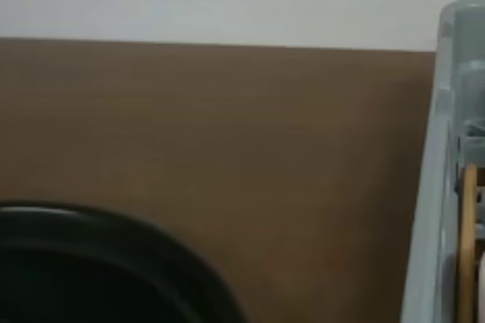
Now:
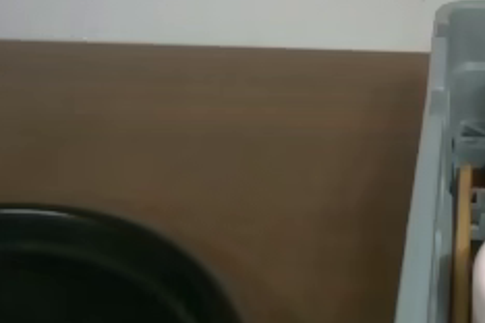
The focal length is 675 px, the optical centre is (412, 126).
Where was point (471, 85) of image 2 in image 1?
[476, 85]
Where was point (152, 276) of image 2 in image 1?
[157, 274]
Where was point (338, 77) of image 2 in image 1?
[343, 76]
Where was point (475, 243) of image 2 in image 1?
[481, 242]
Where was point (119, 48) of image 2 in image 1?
[124, 46]
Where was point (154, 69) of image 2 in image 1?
[159, 67]
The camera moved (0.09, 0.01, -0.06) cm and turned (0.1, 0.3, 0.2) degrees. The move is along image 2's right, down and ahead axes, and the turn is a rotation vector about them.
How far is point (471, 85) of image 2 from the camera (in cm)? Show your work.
Same point in image 1: (476, 85)
Lens distortion: small
With the camera's turn undone = (476, 85) rotated by (-0.1, -0.3, -0.2) degrees = (472, 86)
Parallax in x = 472 − 471 = 1 px, too small to triangulate
Depth ≈ 46.2 cm
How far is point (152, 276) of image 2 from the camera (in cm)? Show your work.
Same point in image 1: (157, 274)
Lens distortion: small
With the camera's turn undone = (157, 274) rotated by (-0.1, -0.3, -0.2) degrees = (153, 276)
Parallax in x = 153 − 152 = 1 px, too small to triangulate
Depth ≈ 35.3 cm
